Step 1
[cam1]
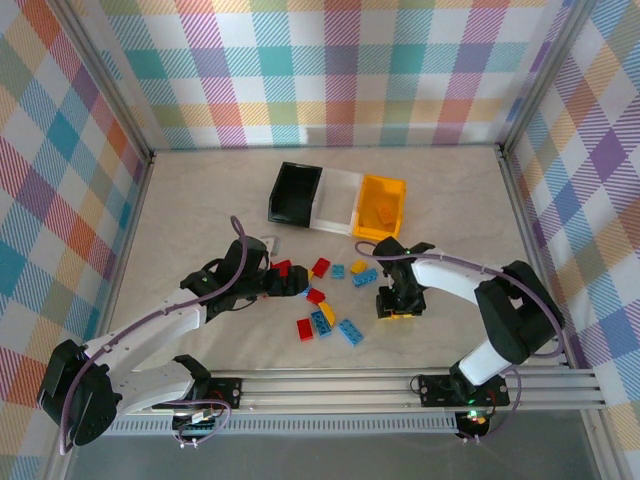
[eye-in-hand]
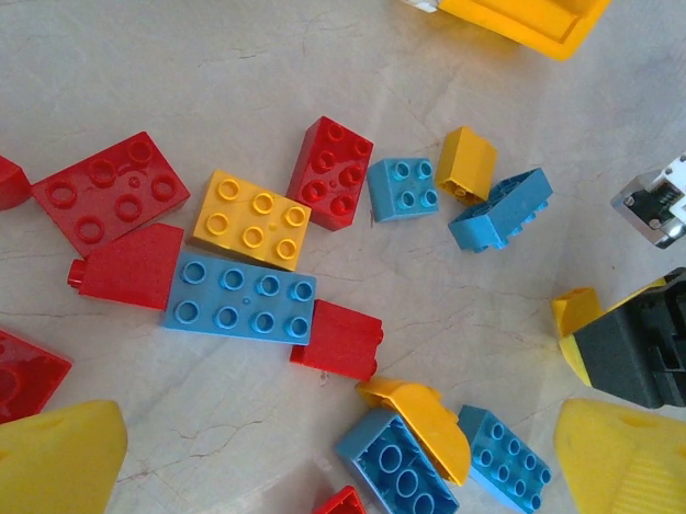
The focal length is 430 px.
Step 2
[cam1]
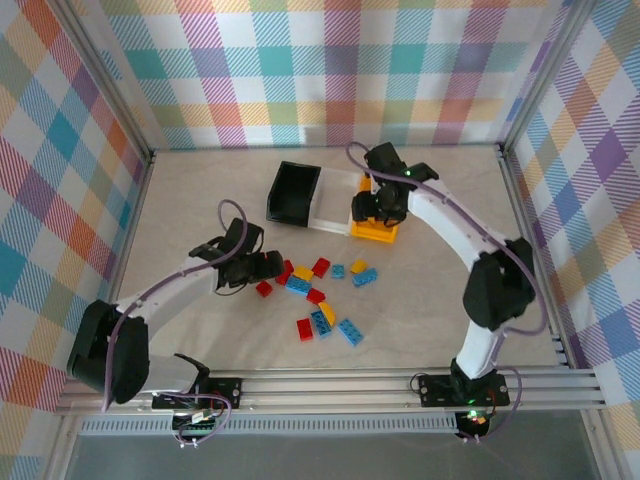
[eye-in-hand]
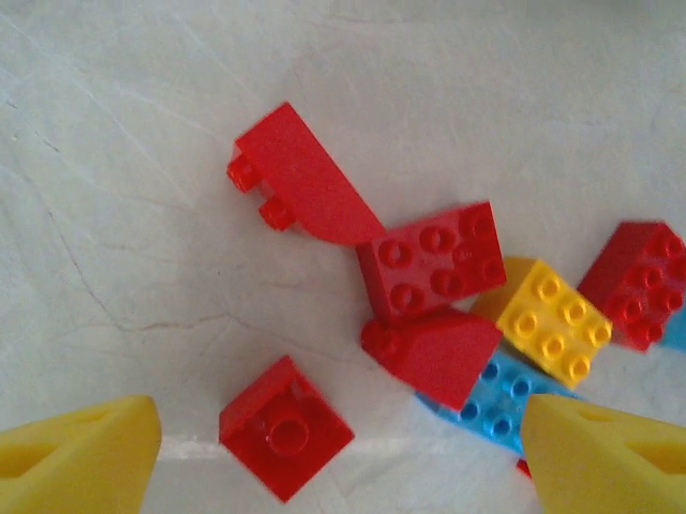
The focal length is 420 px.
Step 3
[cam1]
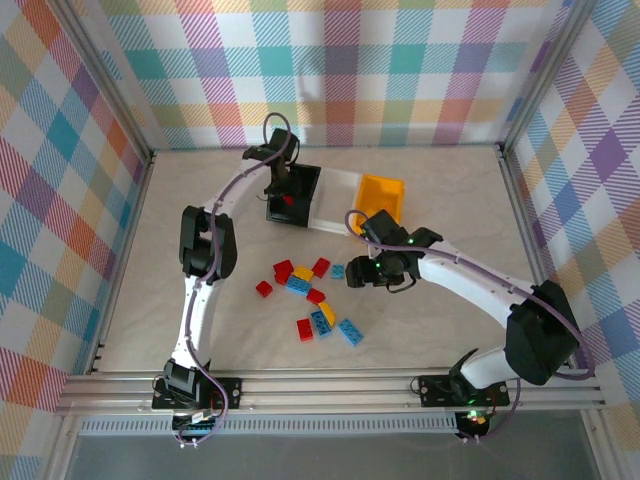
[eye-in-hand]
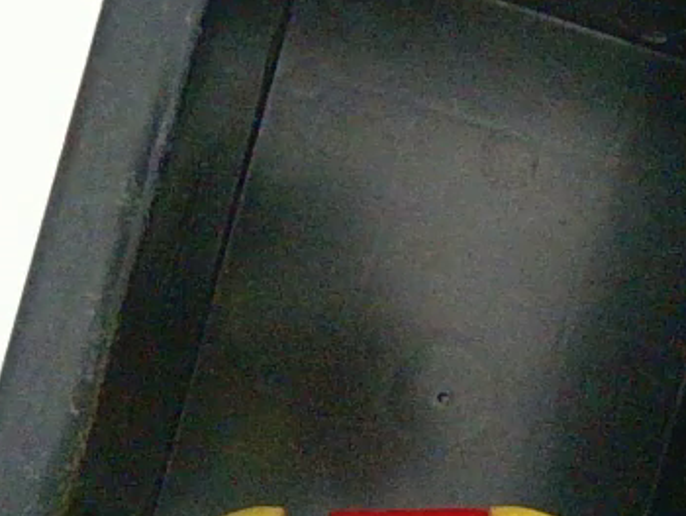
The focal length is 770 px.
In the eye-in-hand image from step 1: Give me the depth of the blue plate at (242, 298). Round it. 18 centimeters
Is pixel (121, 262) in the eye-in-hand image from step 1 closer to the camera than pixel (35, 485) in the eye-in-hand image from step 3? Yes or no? no
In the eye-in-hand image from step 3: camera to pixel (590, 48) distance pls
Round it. 15 centimeters
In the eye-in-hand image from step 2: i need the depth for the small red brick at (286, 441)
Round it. 13 centimeters
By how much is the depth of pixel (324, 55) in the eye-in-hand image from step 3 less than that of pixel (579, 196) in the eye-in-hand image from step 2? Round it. 3 centimeters
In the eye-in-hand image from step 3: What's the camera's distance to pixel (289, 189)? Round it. 15 centimeters
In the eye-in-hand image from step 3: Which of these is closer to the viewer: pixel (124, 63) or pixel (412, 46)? pixel (124, 63)
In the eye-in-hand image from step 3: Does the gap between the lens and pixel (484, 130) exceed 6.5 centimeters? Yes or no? yes
